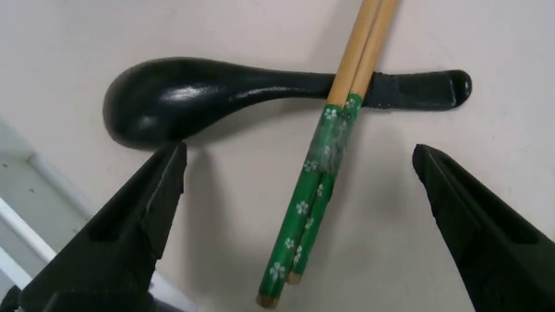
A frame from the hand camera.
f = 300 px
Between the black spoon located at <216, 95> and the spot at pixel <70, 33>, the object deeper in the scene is the spot at pixel <70, 33>.
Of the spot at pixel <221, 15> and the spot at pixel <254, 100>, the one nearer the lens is the spot at pixel <254, 100>.
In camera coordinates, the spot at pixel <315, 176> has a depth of 11cm.
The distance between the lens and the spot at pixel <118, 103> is 14cm.
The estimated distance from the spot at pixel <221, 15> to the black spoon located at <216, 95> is 7cm.
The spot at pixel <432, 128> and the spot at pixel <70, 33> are 21cm apart.
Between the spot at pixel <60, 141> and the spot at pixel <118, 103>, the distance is 4cm.
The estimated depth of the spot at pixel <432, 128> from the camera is 17cm.
